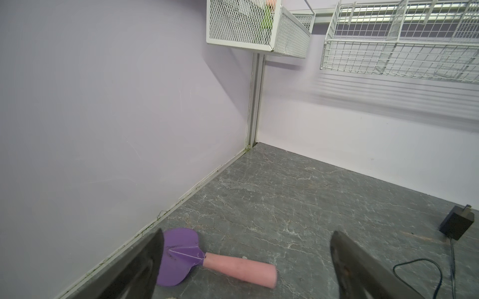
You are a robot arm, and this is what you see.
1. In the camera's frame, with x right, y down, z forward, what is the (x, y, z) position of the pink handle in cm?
(1.3, 15.7, 22.7)
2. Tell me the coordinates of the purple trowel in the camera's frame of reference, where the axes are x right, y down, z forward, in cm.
(-8.3, 14.1, 23.6)
